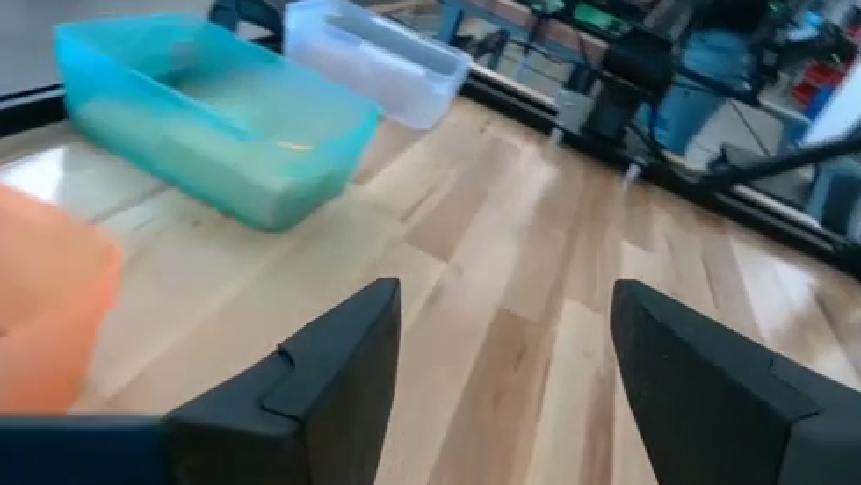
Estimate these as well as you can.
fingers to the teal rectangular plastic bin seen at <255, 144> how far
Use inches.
Around 10.3 in, I'd say.
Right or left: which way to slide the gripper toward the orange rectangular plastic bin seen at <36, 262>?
I'm going with left.
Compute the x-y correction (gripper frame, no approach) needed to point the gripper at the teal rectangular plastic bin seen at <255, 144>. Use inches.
Move 5.2 in left and 0.9 in down.
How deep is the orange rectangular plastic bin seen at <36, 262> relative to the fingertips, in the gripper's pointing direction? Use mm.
106 mm ahead.
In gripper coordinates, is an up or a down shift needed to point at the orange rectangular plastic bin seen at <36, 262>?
Shift down.
